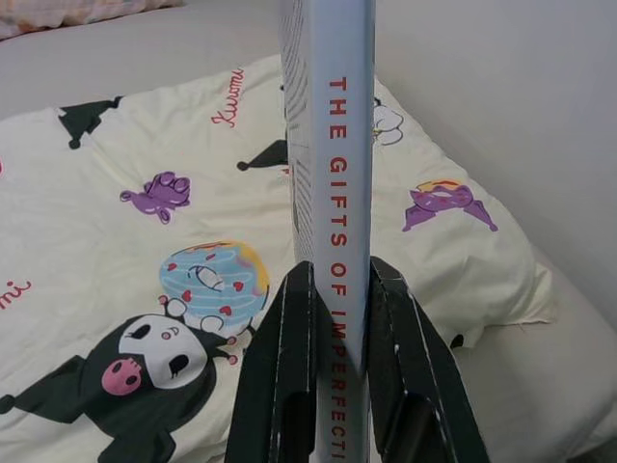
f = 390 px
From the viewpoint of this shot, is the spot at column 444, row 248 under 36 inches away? yes
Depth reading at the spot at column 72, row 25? 46.5 inches
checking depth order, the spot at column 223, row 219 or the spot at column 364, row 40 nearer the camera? the spot at column 364, row 40
